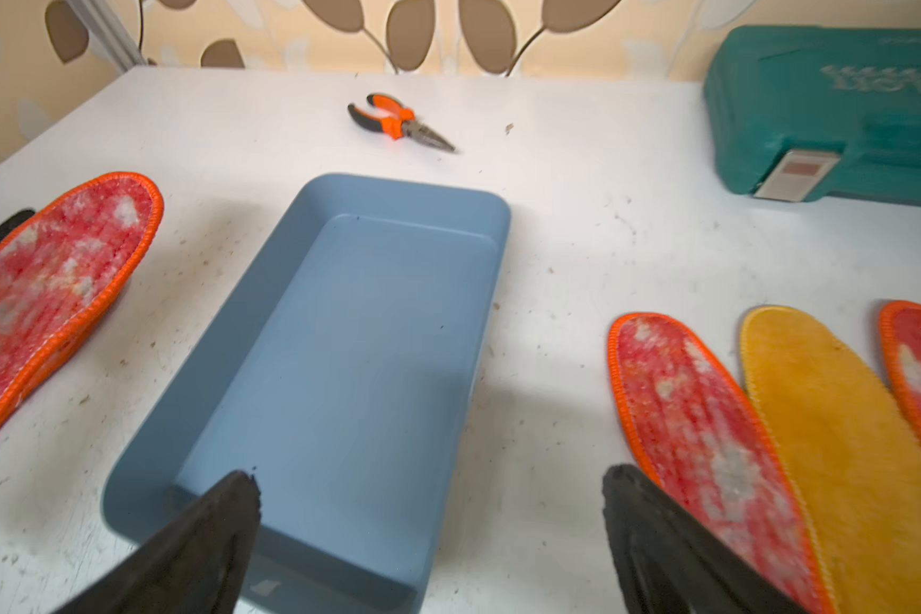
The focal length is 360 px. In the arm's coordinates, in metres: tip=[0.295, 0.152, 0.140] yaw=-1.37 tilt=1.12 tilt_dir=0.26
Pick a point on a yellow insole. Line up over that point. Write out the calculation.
Yellow insole: at (846, 427)
Where the gripper would land: (453, 540)
Offset right in the picture ≈ 0.226 m
Offset up in the picture ≈ 0.049 m
Picture right, in the arm's axes = (cos(yaw), sin(yaw)) = (cos(-1.37), sin(-1.37)) = (0.199, -0.980)
Picture up, in the arm's axes = (-sin(yaw), cos(yaw)) = (0.980, 0.199)
Move = offset right × picture right + offset up × picture up = 0.226 × (0.199, -0.980) + 0.049 × (0.980, 0.199) = (0.093, -0.212) m
New position = tip + move = (0.295, 0.152) + (0.093, -0.212) = (0.388, -0.060) m
Length of the move = √(0.093² + (-0.212)²) = 0.232 m
Lined up already (within 0.02 m)? 0.232 ≥ 0.02, so no
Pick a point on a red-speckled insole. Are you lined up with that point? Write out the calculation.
Red-speckled insole: at (697, 436)
Where the gripper would land: (453, 540)
Offset right in the picture ≈ 0.145 m
Offset up in the picture ≈ 0.046 m
Picture right, in the arm's axes = (cos(yaw), sin(yaw)) = (cos(-1.37), sin(-1.37)) = (0.199, -0.980)
Picture up, in the arm's axes = (-sin(yaw), cos(yaw)) = (0.980, 0.199)
Move = offset right × picture right + offset up × picture up = 0.145 × (0.199, -0.980) + 0.046 × (0.980, 0.199) = (0.074, -0.133) m
New position = tip + move = (0.295, 0.152) + (0.074, -0.133) = (0.369, 0.019) m
Length of the move = √(0.074² + (-0.133)²) = 0.152 m
Lined up (within 0.02 m)? 0.152 ≥ 0.02, so no
